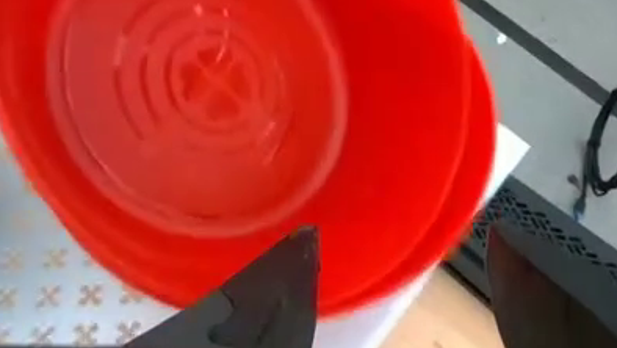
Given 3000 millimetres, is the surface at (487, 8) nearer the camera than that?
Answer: Yes.
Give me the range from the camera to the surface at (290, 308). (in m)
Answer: Approximately 0.077 metres.
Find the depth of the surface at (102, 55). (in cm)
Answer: Approximately 13.3 centimetres.
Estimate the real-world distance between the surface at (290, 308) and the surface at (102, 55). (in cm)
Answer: Approximately 9.1 centimetres.
